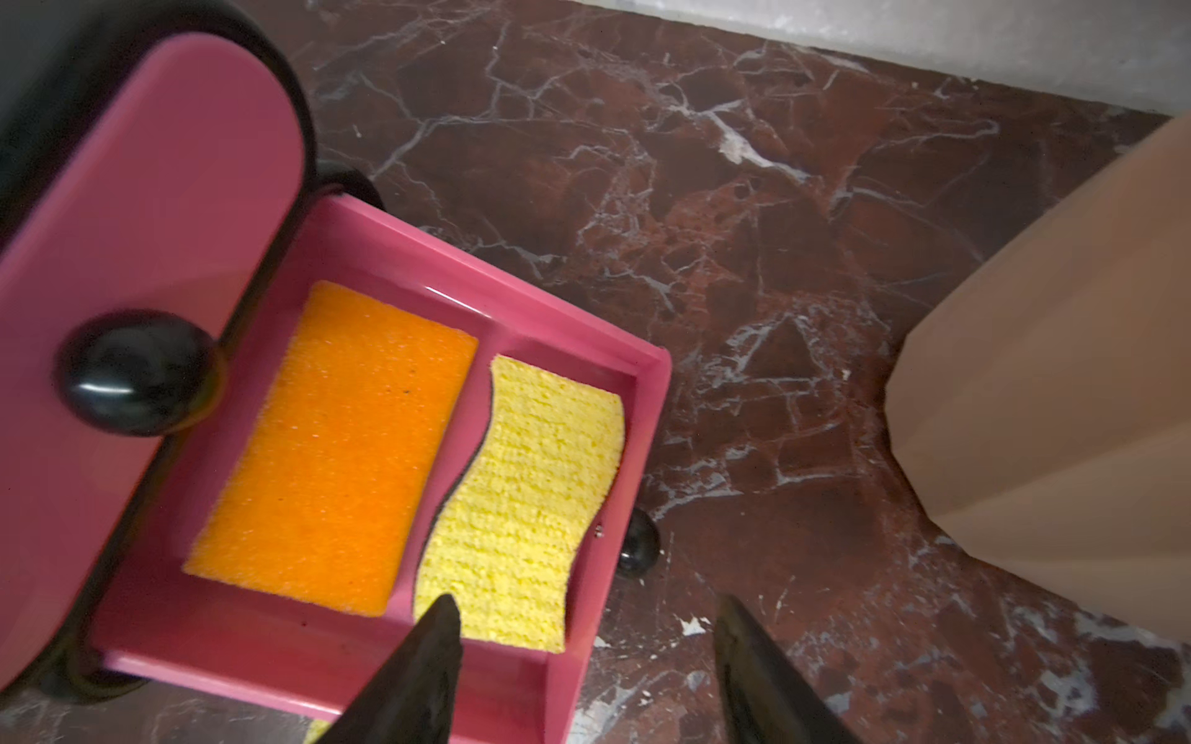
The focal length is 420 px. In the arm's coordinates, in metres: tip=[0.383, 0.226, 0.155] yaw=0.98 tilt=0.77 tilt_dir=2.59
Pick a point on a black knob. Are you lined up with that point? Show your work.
Black knob: pixel (142, 370)
Where the gripper would land if it went straight down: (592, 568)
Gap right in the image ≈ -0.107 m
Gap up in the image ≈ 0.051 m
Image right, in the arm's axes = (cos(yaw), sin(yaw)) = (cos(0.98), sin(0.98)) = (0.557, 0.830)
Image up, in the arm's axes = (-sin(yaw), cos(yaw)) = (-0.830, 0.557)
Move = gap right × image right + gap up × image up = -0.107 × (0.557, 0.830) + 0.051 × (-0.830, 0.557) = (-0.102, -0.060) m
Goal = tip + move = (0.383, 0.226) + (-0.102, -0.060) = (0.281, 0.166) m
Length of the move = √((-0.102)² + (-0.060)²) = 0.118 m
Lined up (within 0.02 m)? 0.118 ≥ 0.02, so no
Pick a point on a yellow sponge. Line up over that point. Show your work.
Yellow sponge: pixel (523, 504)
Where the gripper would land if it went straight down: (592, 568)
Gap right in the image ≈ -0.031 m
Gap up in the image ≈ 0.025 m
Image right, in the arm's axes = (cos(yaw), sin(yaw)) = (cos(0.98), sin(0.98)) = (0.557, 0.830)
Image up, in the arm's axes = (-sin(yaw), cos(yaw)) = (-0.830, 0.557)
Move = gap right × image right + gap up × image up = -0.031 × (0.557, 0.830) + 0.025 × (-0.830, 0.557) = (-0.038, -0.012) m
Goal = tip + move = (0.383, 0.226) + (-0.038, -0.012) = (0.345, 0.214) m
Length of the move = √((-0.038)² + (-0.012)²) = 0.040 m
Lined up before the move (within 0.02 m)? 0.040 ≥ 0.02, so no
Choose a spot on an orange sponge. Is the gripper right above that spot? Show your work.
Orange sponge: pixel (303, 535)
Where the gripper would land if it went straight down: (592, 568)
Gap right in the image ≈ -0.114 m
Gap up in the image ≈ 0.012 m
Image right, in the arm's axes = (cos(yaw), sin(yaw)) = (cos(0.98), sin(0.98)) = (0.557, 0.830)
Image up, in the arm's axes = (-sin(yaw), cos(yaw)) = (-0.830, 0.557)
Move = gap right × image right + gap up × image up = -0.114 × (0.557, 0.830) + 0.012 × (-0.830, 0.557) = (-0.073, -0.088) m
Goal = tip + move = (0.383, 0.226) + (-0.073, -0.088) = (0.310, 0.138) m
Length of the move = √((-0.073)² + (-0.088)²) = 0.114 m
Lined up (within 0.02 m)? 0.114 ≥ 0.02, so no
